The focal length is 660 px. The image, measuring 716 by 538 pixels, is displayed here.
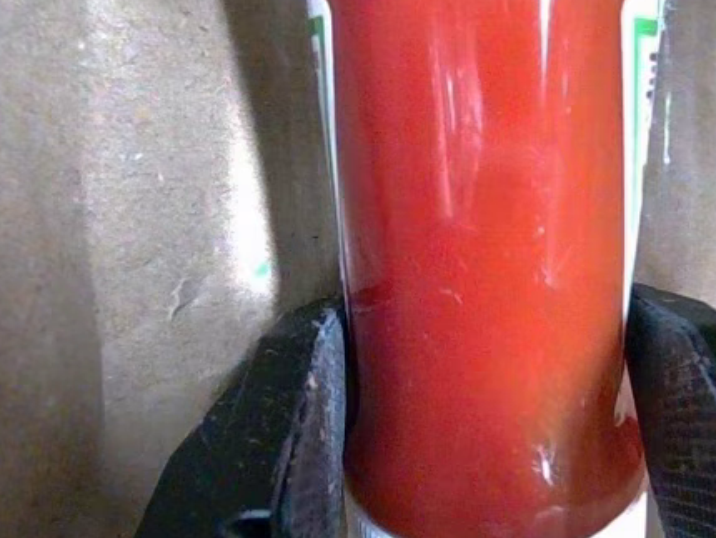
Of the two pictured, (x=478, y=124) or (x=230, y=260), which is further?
(x=230, y=260)

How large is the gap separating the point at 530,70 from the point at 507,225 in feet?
0.055

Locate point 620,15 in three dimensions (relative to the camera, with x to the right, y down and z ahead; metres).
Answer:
(0.028, -0.028, 0.069)

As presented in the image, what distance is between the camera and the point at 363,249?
0.082m

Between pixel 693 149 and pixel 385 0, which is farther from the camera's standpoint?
pixel 693 149

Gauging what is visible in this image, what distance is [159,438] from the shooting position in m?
0.101

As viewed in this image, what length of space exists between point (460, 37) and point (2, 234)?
0.060 meters

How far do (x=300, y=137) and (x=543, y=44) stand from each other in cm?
4.7

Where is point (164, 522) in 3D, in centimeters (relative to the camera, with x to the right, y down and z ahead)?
(-1.8, 2.3, 6.3)

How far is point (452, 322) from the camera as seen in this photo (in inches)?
3.04

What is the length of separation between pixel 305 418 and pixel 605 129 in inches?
1.81

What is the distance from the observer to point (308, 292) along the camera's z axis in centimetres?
10.9

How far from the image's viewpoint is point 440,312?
3.05 inches

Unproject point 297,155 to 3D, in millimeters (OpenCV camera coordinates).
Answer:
(-9, -18, 104)

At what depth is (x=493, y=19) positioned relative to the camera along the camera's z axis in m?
0.066

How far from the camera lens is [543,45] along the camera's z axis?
2.62 inches

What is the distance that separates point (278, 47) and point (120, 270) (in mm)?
39

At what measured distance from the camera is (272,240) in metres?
0.104

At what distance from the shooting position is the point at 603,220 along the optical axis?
0.075 metres

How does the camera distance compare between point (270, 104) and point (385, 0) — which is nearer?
point (385, 0)
